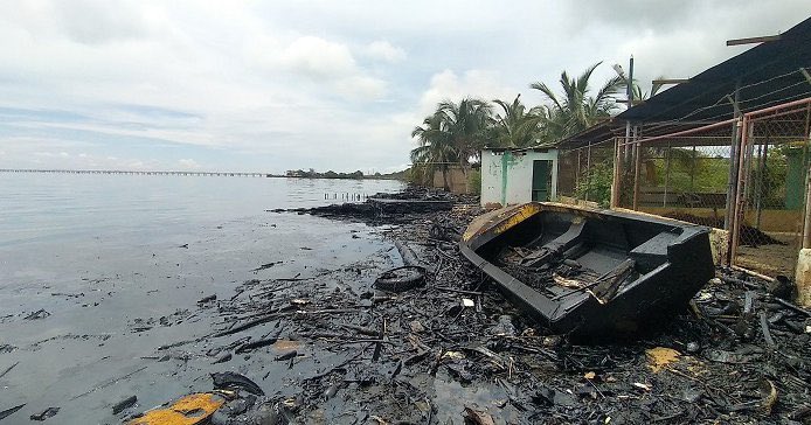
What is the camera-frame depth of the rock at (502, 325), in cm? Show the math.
Edges: (491, 331), (516, 331)
True span across the line of sight ~ 29.5 cm
Span in the image = 516 - 491 = 25 px
Focal length ~ 430 px
Depth = focal length * true span / span in the image = 430 * 29.5 / 25 = 507.4 cm
